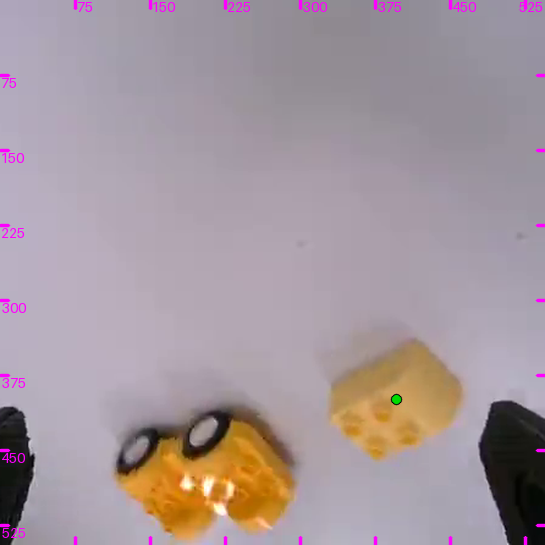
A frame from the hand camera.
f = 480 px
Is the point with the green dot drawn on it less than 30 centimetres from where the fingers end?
yes

